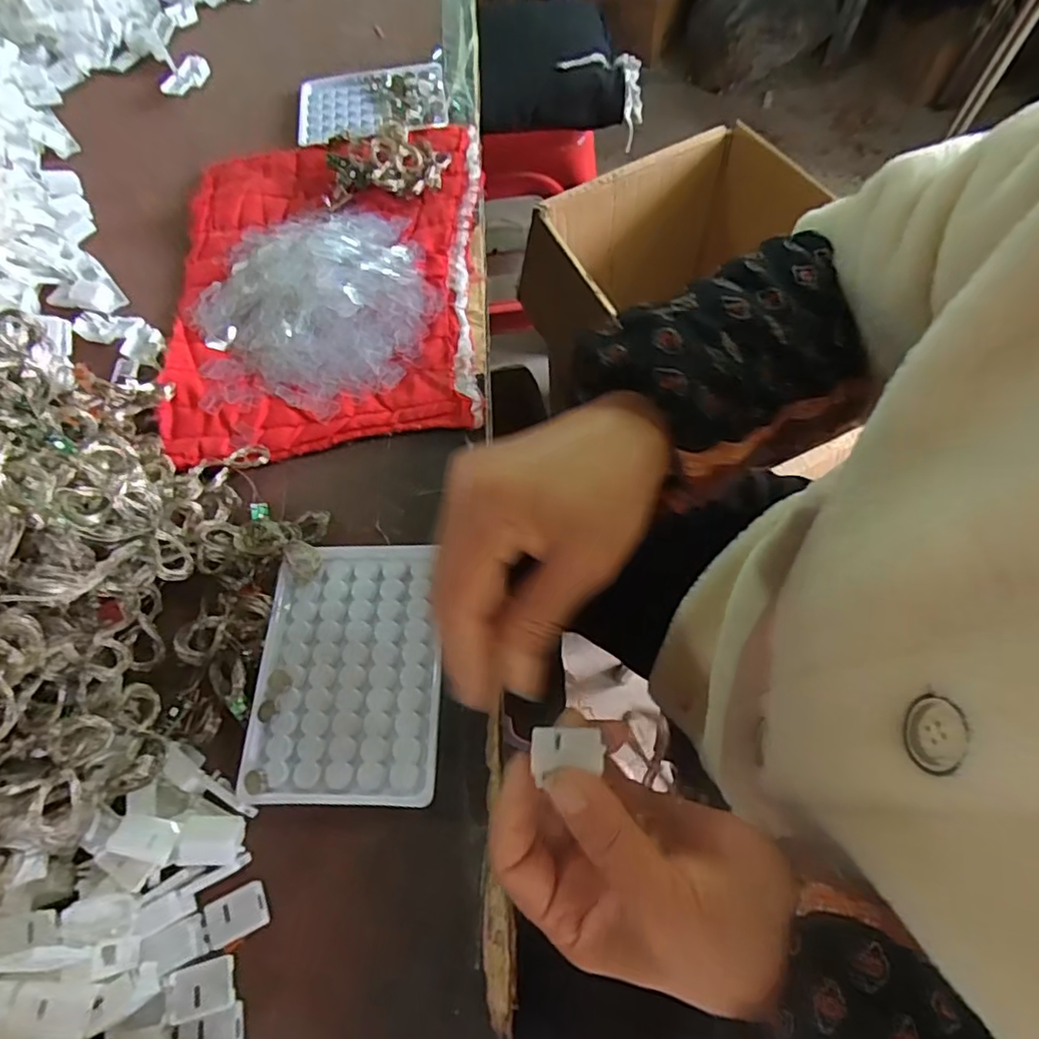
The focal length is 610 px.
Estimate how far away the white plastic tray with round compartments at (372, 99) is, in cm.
53.7
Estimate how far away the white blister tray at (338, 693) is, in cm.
32.1
